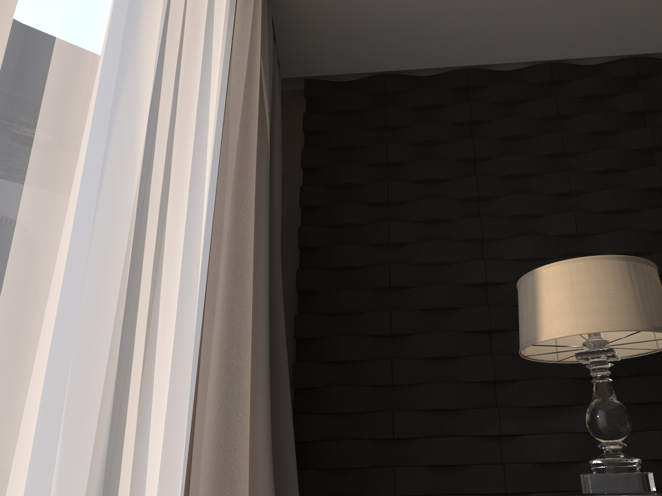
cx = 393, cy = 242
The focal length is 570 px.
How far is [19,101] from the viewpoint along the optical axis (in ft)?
1.95

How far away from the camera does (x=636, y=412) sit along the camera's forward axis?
6.98 feet

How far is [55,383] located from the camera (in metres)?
0.69

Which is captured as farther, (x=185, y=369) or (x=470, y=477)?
(x=470, y=477)

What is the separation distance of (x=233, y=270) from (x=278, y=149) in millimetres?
888

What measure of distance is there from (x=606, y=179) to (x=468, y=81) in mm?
793

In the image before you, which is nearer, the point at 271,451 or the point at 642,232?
the point at 271,451

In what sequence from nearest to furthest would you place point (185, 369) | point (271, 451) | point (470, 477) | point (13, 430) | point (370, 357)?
point (13, 430) < point (185, 369) < point (271, 451) < point (470, 477) < point (370, 357)

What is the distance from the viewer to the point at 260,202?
1785 mm

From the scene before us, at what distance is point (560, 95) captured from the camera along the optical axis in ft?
8.88

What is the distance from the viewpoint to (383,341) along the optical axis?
2319mm

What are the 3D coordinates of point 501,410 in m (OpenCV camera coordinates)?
(0.41, 0.63, 2.14)

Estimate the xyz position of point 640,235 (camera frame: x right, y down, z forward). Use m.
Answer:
(1.03, -0.03, 2.37)

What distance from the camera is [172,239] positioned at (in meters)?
1.13

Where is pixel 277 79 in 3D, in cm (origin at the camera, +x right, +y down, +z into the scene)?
(-51, -72, 249)

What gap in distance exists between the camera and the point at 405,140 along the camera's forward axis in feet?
8.71

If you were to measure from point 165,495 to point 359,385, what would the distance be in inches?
44.2

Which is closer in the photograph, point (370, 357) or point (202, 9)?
point (202, 9)

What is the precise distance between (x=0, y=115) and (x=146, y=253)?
0.40 metres

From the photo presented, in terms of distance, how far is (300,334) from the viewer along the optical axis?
232cm

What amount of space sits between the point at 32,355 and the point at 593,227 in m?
2.22

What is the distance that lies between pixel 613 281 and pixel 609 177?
1.06 metres

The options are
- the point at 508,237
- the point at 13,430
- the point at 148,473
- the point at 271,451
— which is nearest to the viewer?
the point at 13,430
